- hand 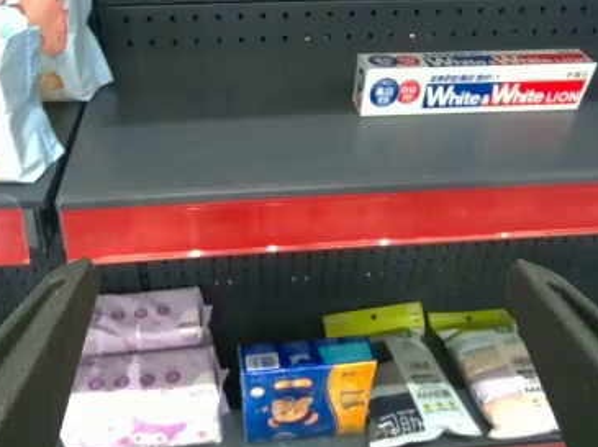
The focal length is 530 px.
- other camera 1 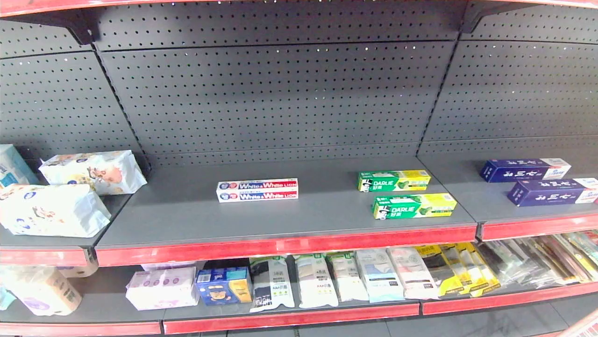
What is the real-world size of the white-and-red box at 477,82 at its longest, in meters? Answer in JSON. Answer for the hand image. {"result_m": 0.223}
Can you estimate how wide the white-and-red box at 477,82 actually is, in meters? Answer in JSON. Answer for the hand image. {"result_m": 0.054}
